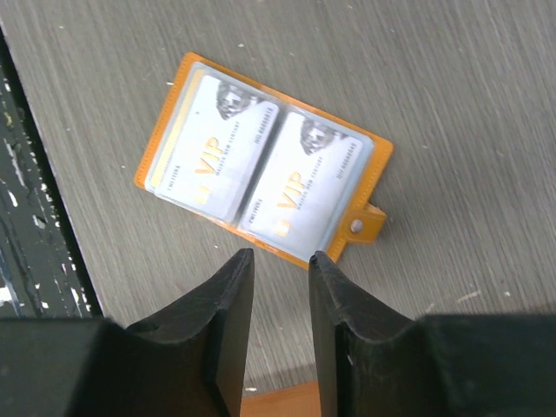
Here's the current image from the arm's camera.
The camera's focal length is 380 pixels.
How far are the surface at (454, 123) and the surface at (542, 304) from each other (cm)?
13.4 cm
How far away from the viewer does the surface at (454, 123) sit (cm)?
24.5 cm
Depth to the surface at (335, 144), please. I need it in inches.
9.7 in
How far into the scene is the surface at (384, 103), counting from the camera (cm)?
25.2 cm
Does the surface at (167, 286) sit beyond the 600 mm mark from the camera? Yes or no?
no
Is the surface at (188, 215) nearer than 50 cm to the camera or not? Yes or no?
yes
